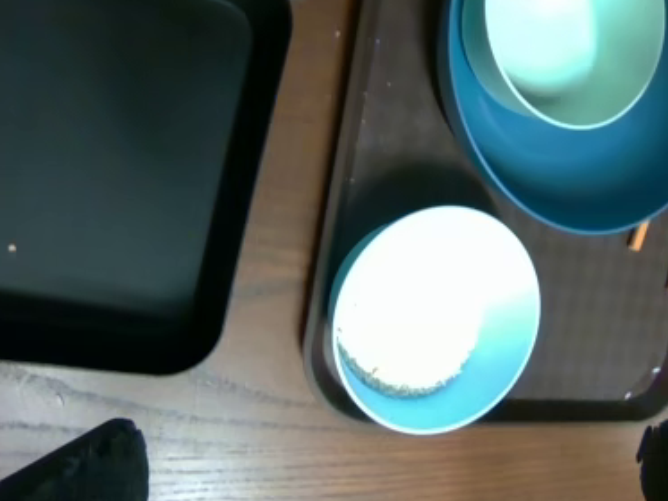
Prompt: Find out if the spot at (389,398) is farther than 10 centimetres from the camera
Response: Yep.

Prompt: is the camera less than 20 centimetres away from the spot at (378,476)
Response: Nope.

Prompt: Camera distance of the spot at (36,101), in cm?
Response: ~26.8 centimetres.

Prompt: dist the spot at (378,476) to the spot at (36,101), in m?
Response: ~0.269 metres.

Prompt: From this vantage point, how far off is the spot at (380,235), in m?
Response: ~0.279 metres.

